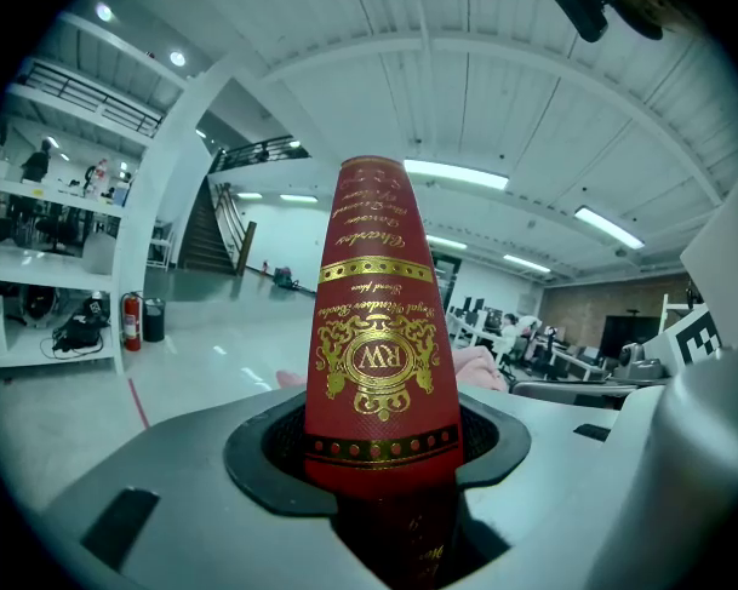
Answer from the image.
Pixel [252, 143] lies at roughly 11.3 ft from the camera.
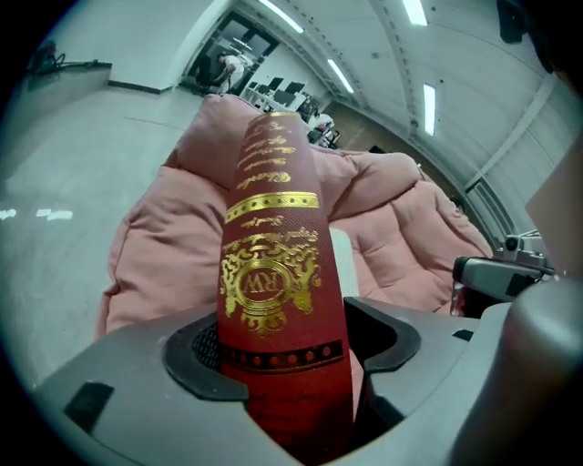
Pixel [201, 197] lies at roughly 0.6 ft from the camera.
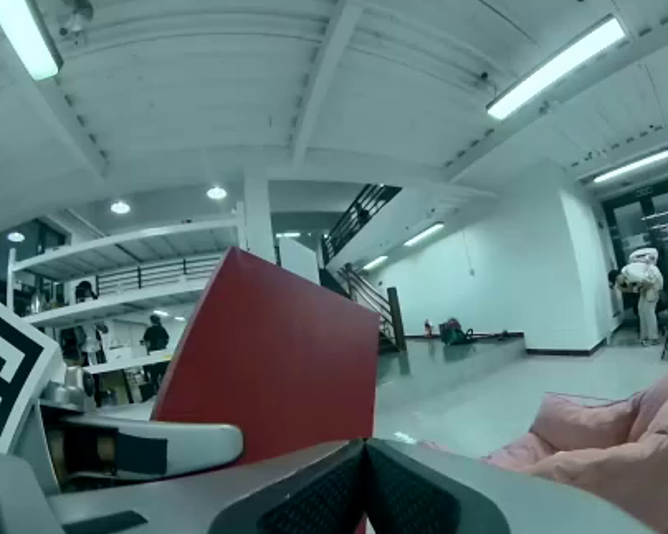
Pixel [574, 271] lies at roughly 7.8 ft from the camera.
